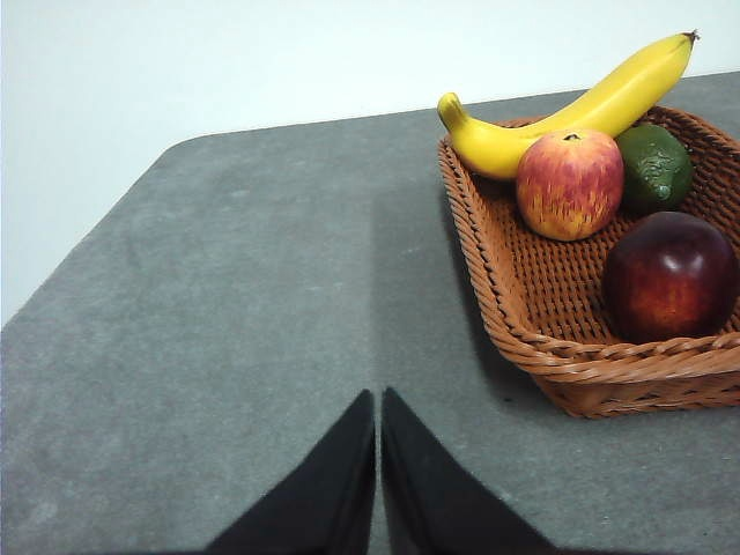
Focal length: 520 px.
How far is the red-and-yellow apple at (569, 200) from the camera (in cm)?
34.5
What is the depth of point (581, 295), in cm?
31.8
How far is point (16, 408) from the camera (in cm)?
30.6
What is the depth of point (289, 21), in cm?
63.4
